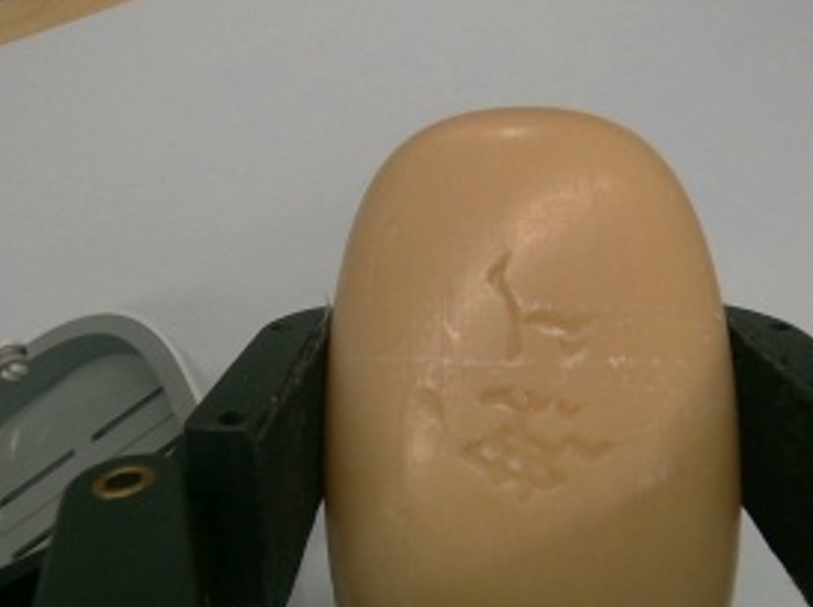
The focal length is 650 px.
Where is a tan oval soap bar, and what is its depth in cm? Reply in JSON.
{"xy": [534, 426], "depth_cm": 7.1}
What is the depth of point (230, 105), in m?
0.297
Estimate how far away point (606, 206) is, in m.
0.079
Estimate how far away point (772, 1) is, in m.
0.340
